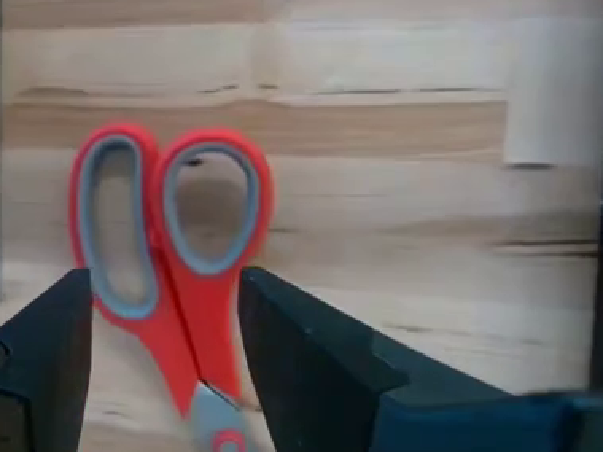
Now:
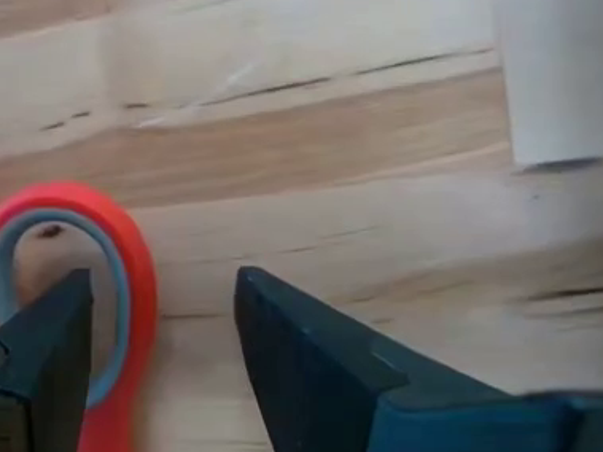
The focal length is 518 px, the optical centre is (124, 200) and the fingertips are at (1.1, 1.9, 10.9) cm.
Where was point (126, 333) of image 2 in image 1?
[248, 233]
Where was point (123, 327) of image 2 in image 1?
[246, 229]
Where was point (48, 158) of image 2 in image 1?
[203, 112]
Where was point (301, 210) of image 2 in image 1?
[366, 171]
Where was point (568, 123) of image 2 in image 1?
[540, 141]
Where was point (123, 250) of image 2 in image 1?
[261, 181]
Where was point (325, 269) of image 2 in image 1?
[374, 211]
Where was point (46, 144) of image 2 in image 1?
[203, 102]
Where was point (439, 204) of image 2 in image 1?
[453, 180]
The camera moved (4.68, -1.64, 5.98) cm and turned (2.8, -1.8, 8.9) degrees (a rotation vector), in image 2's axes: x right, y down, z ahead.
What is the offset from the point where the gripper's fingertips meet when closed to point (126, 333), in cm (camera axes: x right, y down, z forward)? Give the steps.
In image 1: (248, 233)
Lens distortion: small
Corrected for the turn = (248, 233) rotated by (-2.8, 1.8, -8.9) degrees = (271, 238)
Shift in x = 271 - 126 = 145 px
Pixels from centre = 271 - 124 = 147 px
Depth = (focal length · move right - pixels from centre · move ahead) / shift = (518 · 4.68 - 147 · 5.98) / 145 = (2424.24 - 879.06) / 145 = 1545.18 / 145 = 10.7 cm
Right of the camera = (x - centre x) · depth / focal length = (126 - 124) · 10.7 / 518 = 0.0 cm
Down from the camera = (y - centre y) · depth / focal length = (333 - 200) · 10.7 / 518 = 2.7 cm
From the fingertips = (right, down, depth) - fingertips = (0.0, 2.7, 10.7) - (1.1, 1.9, 10.9) = (-1.1, 0.8, -0.2) cm
Between the fingers? yes
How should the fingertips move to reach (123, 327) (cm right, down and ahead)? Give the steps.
In image 1: (246, 229)
Lens distortion: small
Corrected for the turn = (246, 229) rotated by (-2.8, 1.8, -8.9) degrees = (269, 234)
Shift in x = 269 - 123 = 146 px
Pixels from centre = 269 - 124 = 145 px
Depth = (focal length · move right - pixels from centre · move ahead) / shift = (518 · 4.68 - 145 · 5.98) / 146 = (2424.24 - 867.1) / 146 = 1557.14 / 146 = 10.7 cm
Right of the camera = (x - centre x) · depth / focal length = (123 - 124) · 10.7 / 518 = 0.0 cm
Down from the camera = (y - centre y) · depth / focal length = (327 - 200) · 10.7 / 518 = 2.6 cm
From the fingertips = (right, down, depth) - fingertips = (0.0, 2.6, 10.7) - (1.1, 1.9, 10.9) = (-1.1, 0.7, -0.2) cm
Between the fingers? yes
